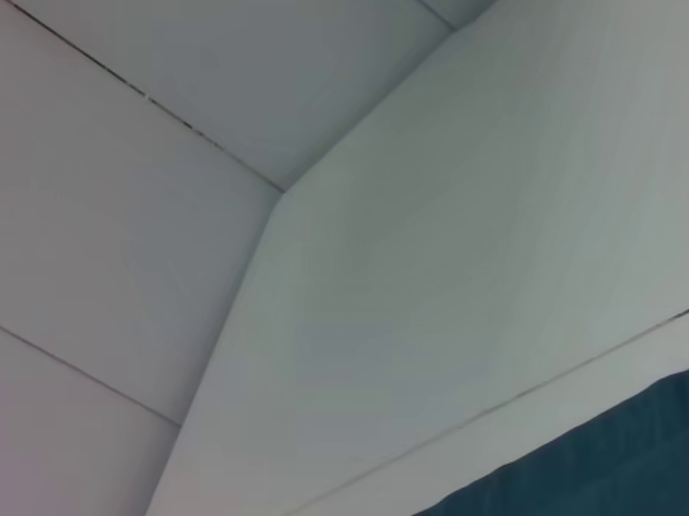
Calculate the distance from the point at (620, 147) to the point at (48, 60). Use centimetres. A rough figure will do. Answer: 80 centimetres
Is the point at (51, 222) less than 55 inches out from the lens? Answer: yes
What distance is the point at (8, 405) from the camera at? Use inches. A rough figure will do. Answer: 39 inches
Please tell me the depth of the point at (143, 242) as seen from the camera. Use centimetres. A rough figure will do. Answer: 115 centimetres
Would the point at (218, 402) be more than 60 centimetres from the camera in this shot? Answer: yes
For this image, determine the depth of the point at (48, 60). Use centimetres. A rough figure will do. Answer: 114 centimetres
